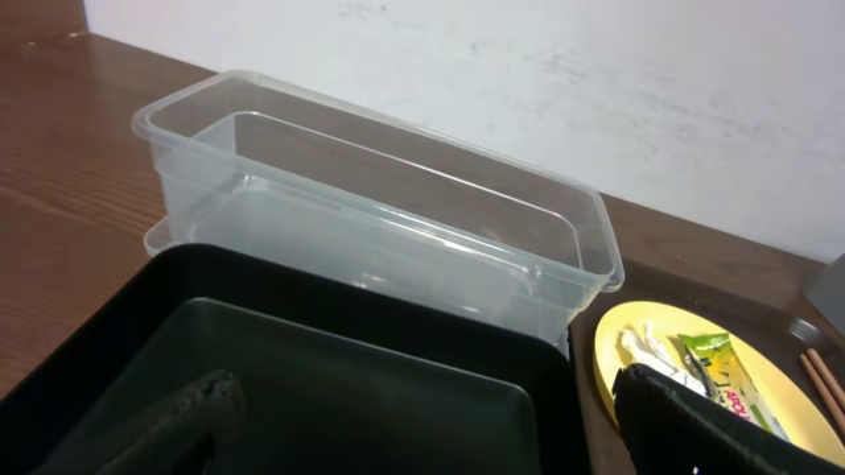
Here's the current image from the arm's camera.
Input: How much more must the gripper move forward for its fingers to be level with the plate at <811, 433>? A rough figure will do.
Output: 15 cm
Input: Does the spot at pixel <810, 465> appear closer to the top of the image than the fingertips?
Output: No
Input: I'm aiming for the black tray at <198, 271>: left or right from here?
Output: Left
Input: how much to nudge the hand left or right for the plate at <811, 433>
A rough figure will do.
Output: Right by 29 cm
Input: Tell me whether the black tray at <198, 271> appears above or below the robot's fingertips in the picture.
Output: Above
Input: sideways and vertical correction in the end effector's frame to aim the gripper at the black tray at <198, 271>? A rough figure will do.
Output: Left by 15 cm, then down by 7 cm
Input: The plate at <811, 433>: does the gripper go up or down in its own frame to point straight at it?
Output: Down
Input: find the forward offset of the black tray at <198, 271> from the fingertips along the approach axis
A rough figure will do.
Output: 17 cm
